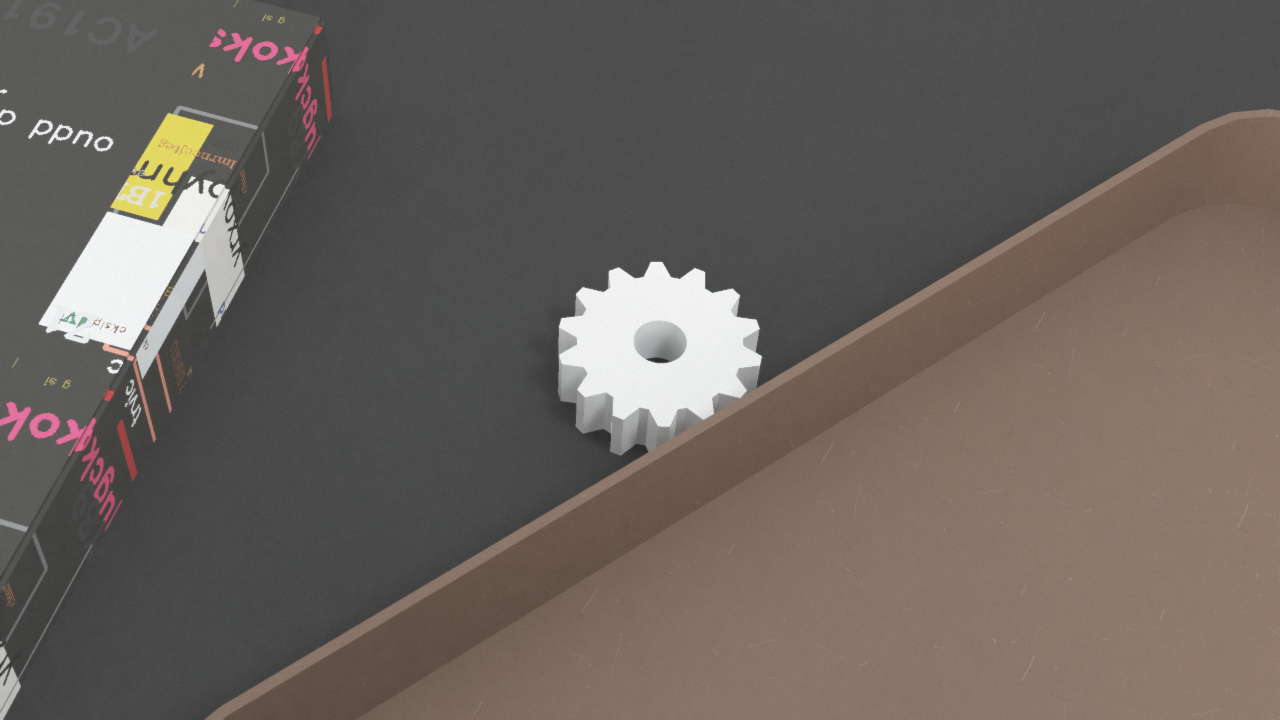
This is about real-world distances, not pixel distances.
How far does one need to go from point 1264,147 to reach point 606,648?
0.593 feet

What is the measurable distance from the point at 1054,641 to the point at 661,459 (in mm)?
83

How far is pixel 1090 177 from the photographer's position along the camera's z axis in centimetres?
44.5

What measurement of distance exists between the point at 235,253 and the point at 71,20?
63mm

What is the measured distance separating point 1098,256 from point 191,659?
0.20 meters

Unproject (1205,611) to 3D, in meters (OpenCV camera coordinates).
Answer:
(0.108, 0.048, 0.377)

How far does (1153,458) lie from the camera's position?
397 mm

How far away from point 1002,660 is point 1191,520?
5.2cm

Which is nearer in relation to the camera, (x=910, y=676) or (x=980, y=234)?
(x=910, y=676)

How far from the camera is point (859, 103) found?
1.494ft

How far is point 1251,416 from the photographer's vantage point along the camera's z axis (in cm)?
40.5

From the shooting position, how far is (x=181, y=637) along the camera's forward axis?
36.6 centimetres

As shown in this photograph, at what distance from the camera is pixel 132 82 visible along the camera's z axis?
1.341 ft

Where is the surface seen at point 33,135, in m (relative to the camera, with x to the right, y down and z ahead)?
(-0.122, -0.045, 0.399)

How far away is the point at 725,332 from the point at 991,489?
0.201ft

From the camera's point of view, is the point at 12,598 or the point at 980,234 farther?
the point at 980,234

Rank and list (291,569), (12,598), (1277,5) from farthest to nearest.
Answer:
(1277,5), (291,569), (12,598)

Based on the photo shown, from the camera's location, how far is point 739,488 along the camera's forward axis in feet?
1.27

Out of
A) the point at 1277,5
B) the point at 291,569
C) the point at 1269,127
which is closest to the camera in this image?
the point at 291,569

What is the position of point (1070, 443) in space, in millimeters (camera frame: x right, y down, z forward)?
(87, 17, 398)

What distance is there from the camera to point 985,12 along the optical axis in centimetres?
47.5

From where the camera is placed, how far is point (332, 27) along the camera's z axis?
1.512 feet

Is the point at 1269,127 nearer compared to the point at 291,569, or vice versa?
the point at 291,569
